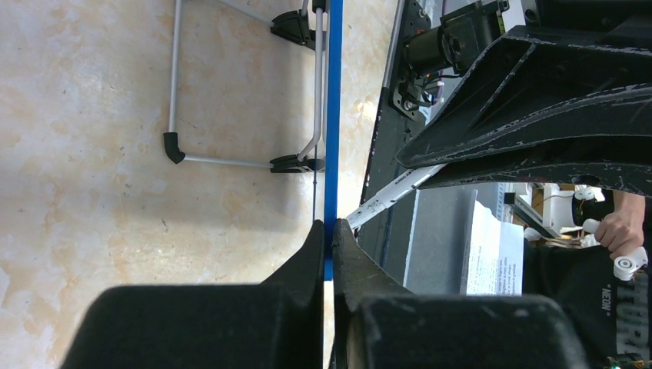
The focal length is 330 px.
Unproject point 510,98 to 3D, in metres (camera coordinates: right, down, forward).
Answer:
(0.083, -0.040, 0.152)

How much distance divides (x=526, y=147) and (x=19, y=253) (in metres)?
0.294

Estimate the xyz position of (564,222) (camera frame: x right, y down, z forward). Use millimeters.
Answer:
(713, 116, 1005)

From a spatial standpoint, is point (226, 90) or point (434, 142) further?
point (226, 90)

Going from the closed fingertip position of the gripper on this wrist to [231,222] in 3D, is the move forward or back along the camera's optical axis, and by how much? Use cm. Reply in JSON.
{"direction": "forward", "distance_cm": 15.9}

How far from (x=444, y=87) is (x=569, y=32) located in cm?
49.8

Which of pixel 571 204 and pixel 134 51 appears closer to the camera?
pixel 134 51

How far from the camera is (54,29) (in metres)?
0.222

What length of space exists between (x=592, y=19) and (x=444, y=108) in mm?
68

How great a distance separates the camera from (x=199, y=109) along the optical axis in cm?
29.1

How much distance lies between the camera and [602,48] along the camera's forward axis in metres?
0.122

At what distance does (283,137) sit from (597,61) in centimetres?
27.6

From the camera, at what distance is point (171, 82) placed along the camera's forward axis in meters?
0.274

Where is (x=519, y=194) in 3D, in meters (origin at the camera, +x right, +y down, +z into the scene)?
(0.501, 0.026, 0.880)

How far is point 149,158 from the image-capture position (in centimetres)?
26.0

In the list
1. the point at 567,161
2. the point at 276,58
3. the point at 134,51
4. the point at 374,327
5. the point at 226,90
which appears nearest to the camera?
the point at 374,327

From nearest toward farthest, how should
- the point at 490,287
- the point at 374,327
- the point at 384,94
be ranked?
the point at 374,327 < the point at 384,94 < the point at 490,287

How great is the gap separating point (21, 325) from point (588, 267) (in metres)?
1.128

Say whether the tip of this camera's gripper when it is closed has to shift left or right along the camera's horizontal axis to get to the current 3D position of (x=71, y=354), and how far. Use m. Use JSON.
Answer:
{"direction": "left", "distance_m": 0.024}

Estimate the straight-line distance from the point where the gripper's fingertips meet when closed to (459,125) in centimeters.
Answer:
8.0

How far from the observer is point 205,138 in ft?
0.964

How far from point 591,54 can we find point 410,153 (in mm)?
82

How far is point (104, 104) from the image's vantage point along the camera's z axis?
0.240 metres

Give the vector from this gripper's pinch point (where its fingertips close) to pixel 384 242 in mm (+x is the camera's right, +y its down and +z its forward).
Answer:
(76, 63, 323)

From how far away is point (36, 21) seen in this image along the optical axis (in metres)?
0.215

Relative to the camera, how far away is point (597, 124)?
0.119m

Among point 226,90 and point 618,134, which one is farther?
point 226,90
